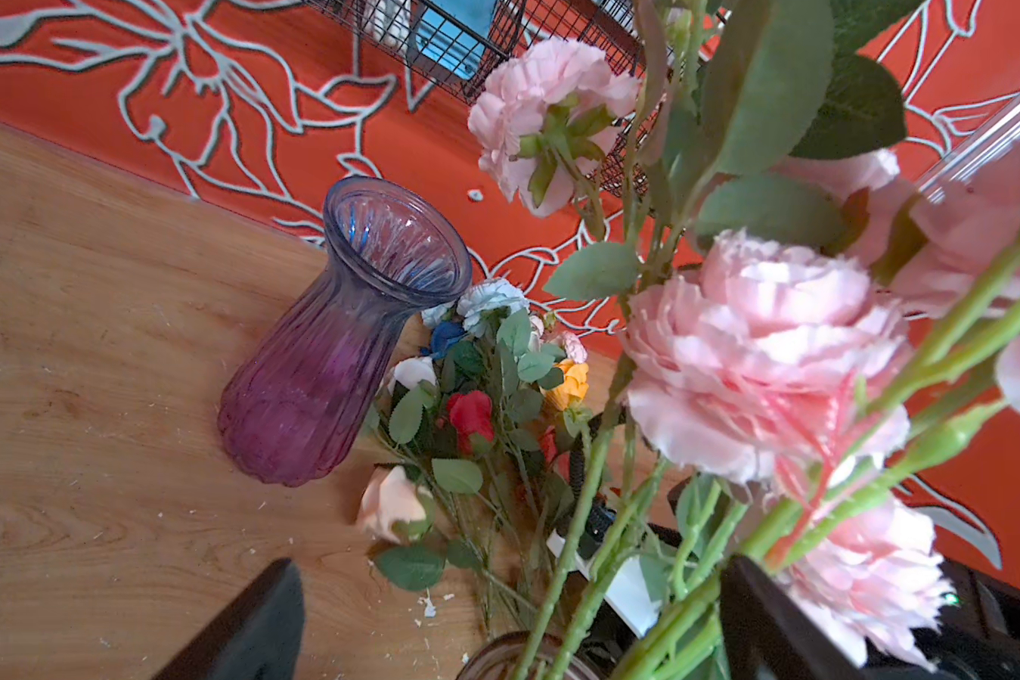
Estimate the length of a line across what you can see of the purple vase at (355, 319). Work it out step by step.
Physical span ~ 22.9 cm
Edges: (270, 482), (419, 198)
Apparent span = sqrt((419 - 270)**2 + (482 - 198)**2) = 321 px
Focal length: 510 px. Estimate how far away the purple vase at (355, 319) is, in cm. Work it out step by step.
Depth = focal length * physical span / apparent span = 510 * 22.9 / 321 = 36.4 cm
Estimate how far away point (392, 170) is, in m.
0.591
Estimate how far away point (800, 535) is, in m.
0.112
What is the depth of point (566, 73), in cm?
21.6
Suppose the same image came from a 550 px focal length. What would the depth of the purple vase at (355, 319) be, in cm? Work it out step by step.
Depth = focal length * physical span / apparent span = 550 * 22.9 / 321 = 39.2 cm
